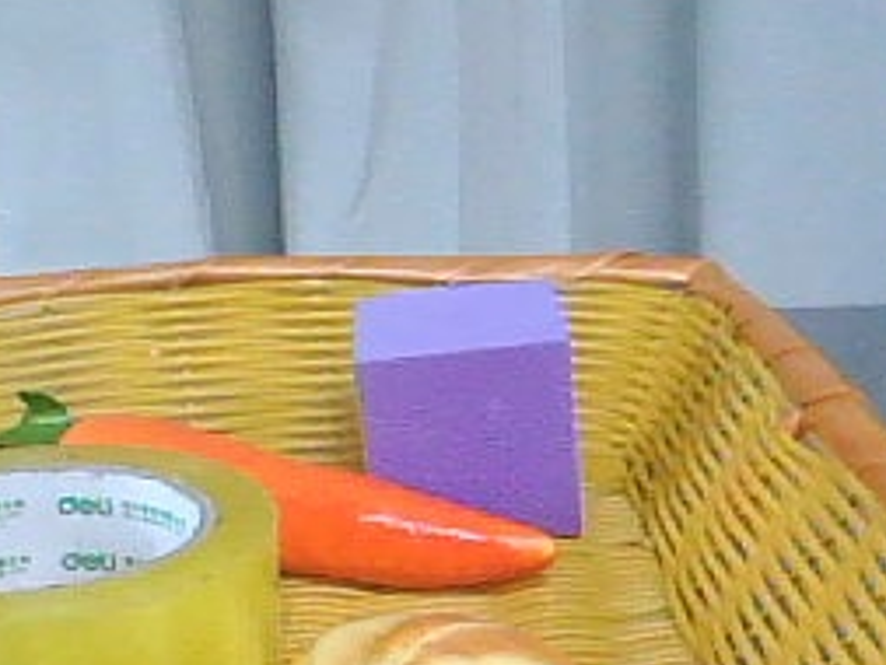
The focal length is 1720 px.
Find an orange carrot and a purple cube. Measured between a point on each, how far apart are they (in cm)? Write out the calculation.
Orange carrot: at (355, 530), depth ≈ 45.4 cm
Purple cube: at (457, 365), depth ≈ 46.5 cm
Difference in the image plane ≈ 5.2 cm
Depth difference = 46.5 − 45.4 = 1.1 cm
Total distance = √(difference in the image plane² + depth difference²) = √(5.2² + 1.1²) = 5.3 cm
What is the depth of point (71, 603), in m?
0.339
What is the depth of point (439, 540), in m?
0.451
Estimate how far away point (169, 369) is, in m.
0.545
